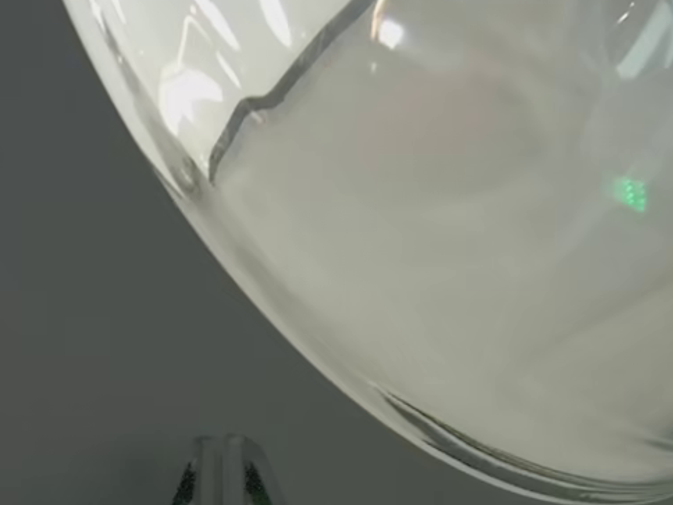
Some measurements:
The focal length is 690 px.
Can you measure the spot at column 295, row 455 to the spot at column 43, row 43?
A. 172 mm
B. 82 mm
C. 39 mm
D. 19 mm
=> B. 82 mm
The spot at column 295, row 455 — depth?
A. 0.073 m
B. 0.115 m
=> B. 0.115 m
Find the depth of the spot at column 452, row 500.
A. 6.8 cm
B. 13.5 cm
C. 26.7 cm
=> B. 13.5 cm
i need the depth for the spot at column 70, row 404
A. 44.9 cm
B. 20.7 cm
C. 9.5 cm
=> C. 9.5 cm
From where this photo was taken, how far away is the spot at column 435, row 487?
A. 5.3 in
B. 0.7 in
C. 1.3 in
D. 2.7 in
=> A. 5.3 in
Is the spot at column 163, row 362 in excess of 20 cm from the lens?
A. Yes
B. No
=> B. No
